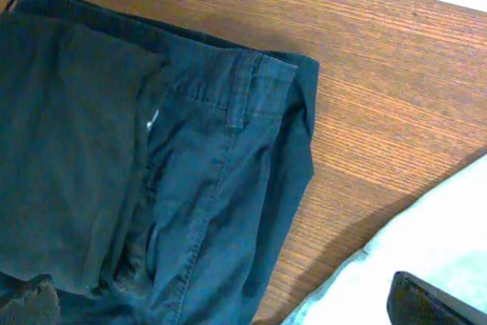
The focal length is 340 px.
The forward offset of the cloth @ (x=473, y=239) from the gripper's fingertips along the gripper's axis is 12.2 centimeters.
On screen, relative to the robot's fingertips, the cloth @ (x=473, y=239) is higher.
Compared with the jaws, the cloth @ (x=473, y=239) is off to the right.
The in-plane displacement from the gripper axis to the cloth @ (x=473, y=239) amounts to 17.4 centimeters right and 7.5 centimeters down.
